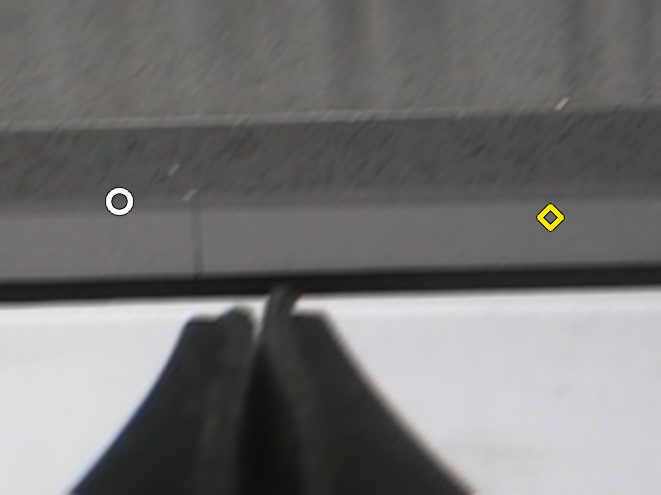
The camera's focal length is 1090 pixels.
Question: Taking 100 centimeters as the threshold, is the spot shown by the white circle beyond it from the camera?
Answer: Nope.

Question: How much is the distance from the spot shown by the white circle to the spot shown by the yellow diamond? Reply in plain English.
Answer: I get 21.0 centimeters.

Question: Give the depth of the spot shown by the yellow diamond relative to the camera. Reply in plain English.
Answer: Estimated at 54.2 centimeters.

